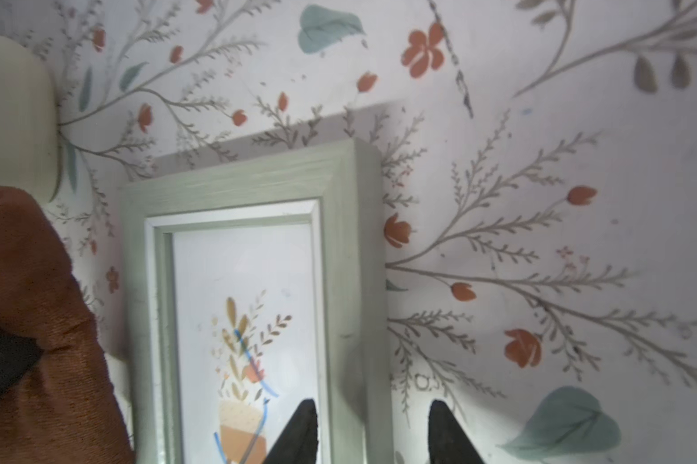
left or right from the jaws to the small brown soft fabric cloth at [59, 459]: left
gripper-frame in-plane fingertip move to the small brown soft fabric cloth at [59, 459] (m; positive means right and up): -0.148, -0.058
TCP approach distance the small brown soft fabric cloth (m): 0.020
